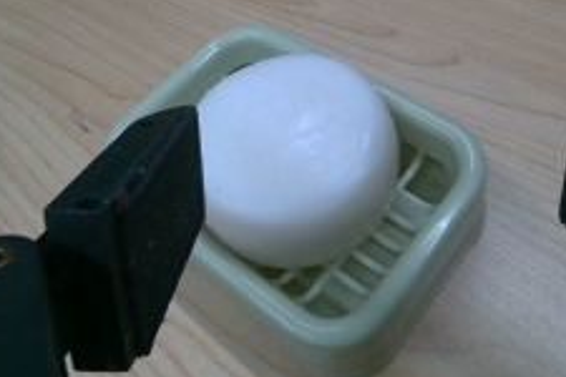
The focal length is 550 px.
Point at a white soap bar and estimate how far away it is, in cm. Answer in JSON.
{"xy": [298, 129], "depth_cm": 16.1}
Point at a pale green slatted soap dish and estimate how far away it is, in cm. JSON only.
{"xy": [338, 307], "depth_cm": 16.0}
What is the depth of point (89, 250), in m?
0.066
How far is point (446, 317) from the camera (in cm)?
17.4
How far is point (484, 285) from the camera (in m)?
0.179
